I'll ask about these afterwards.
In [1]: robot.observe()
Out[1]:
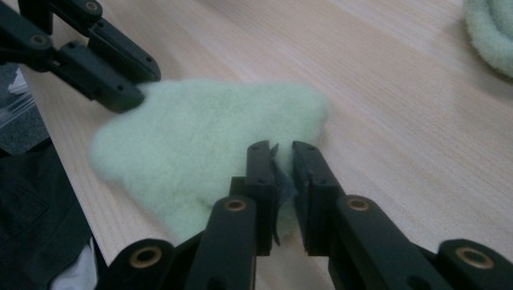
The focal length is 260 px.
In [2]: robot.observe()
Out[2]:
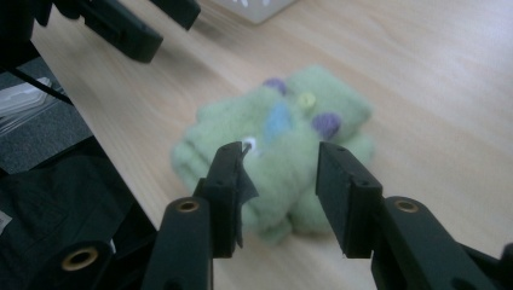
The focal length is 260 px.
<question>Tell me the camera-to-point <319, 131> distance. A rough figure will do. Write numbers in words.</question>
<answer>One hundred forty-three millimetres</answer>
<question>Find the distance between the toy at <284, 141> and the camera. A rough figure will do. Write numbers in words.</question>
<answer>One hundred thirty-eight millimetres</answer>
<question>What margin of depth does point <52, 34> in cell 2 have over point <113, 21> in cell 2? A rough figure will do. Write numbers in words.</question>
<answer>One hundred thirty-five millimetres</answer>
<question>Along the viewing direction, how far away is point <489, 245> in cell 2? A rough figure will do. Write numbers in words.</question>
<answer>One hundred thirty-nine millimetres</answer>
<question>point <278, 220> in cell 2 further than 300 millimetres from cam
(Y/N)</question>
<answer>N</answer>
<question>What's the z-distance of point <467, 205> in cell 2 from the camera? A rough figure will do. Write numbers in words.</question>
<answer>One hundred fifty-one millimetres</answer>
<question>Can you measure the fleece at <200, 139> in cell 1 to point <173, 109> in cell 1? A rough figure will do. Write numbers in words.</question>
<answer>Twenty-three millimetres</answer>
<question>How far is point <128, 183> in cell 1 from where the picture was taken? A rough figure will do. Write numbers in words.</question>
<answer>One hundred twenty-one millimetres</answer>
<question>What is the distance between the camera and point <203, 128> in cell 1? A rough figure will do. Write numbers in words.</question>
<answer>One hundred twenty-seven millimetres</answer>
